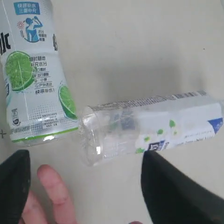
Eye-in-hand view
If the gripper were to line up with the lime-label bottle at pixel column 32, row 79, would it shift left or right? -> Left, judging by the image.
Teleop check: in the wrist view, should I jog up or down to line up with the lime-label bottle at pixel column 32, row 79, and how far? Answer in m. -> Offset is 0.020 m up.
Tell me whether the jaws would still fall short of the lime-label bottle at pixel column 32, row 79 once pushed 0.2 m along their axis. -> No.
